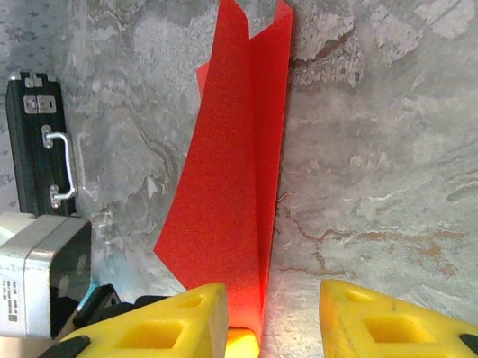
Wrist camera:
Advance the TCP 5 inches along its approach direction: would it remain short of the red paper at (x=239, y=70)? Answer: No
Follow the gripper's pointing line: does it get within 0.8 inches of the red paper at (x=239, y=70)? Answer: No
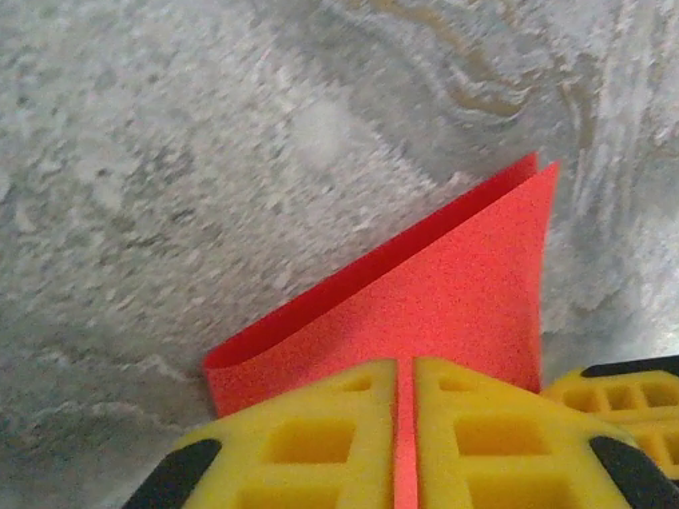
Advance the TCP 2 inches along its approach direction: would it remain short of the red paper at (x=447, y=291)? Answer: No
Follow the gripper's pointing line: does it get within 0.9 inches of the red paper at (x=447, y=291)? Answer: Yes
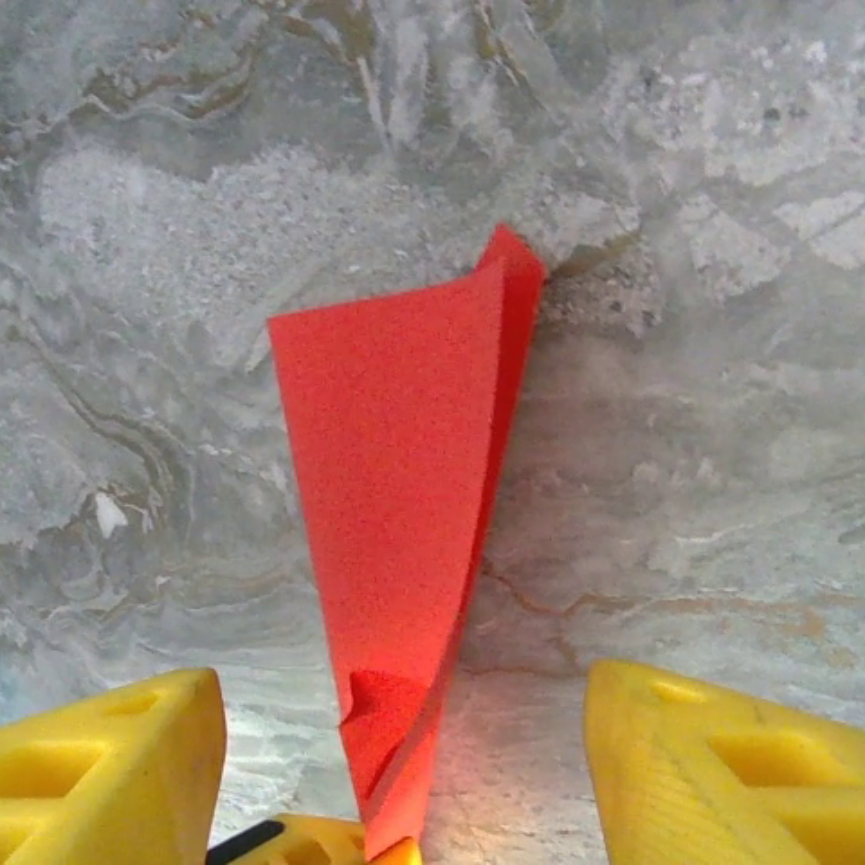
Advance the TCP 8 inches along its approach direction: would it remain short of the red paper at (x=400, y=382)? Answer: No
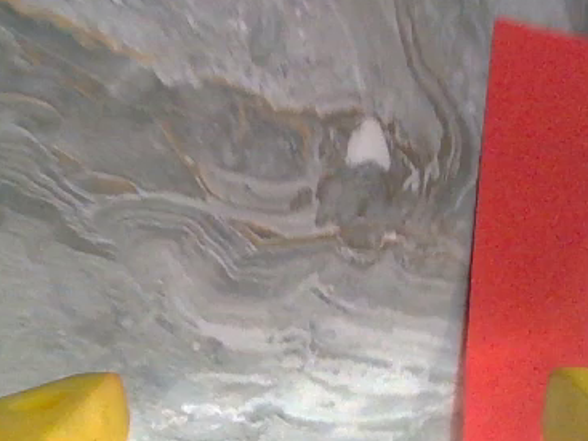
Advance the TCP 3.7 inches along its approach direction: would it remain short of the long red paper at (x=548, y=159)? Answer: Yes
